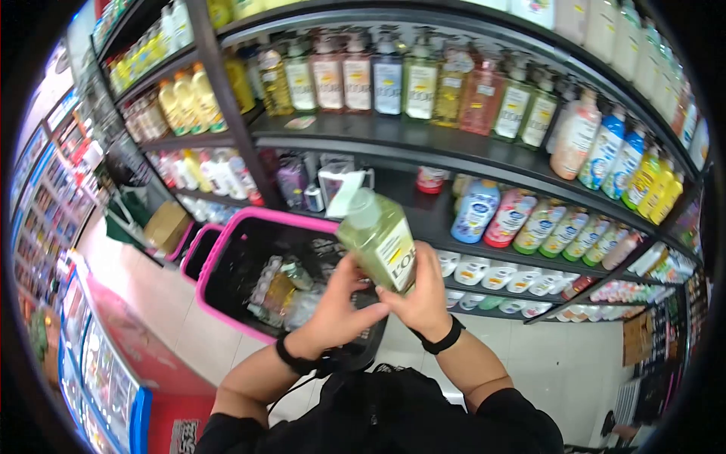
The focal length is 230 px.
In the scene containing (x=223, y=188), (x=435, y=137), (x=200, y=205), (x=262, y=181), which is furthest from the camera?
(x=200, y=205)

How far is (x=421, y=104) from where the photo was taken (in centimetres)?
47.3

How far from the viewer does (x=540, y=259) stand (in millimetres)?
653

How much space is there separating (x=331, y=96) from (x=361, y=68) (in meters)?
0.107

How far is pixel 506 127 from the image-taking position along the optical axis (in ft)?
1.447

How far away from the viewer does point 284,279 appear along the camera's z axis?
0.885 metres

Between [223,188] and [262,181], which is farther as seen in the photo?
[223,188]

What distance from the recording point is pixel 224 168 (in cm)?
72.5

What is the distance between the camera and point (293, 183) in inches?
27.27

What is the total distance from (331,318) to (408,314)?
10.8cm

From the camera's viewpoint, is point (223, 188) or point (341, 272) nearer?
point (341, 272)

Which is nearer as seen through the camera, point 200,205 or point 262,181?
point 262,181

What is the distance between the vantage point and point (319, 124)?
1.910ft

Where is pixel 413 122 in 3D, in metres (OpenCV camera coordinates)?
(0.122, -0.250, 0.533)

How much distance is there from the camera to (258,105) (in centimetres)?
60.0

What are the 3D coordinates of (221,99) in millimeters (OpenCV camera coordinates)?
(-362, -315, 447)

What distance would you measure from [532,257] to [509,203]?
29.7 centimetres

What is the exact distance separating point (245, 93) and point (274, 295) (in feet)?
2.357

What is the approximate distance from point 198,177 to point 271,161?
1.281ft

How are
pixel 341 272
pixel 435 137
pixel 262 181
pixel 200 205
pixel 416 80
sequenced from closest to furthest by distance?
pixel 341 272
pixel 416 80
pixel 435 137
pixel 262 181
pixel 200 205

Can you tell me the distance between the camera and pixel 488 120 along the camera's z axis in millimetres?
462

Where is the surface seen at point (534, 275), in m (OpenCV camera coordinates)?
(0.734, 0.228, 0.789)

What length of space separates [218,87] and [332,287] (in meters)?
0.538
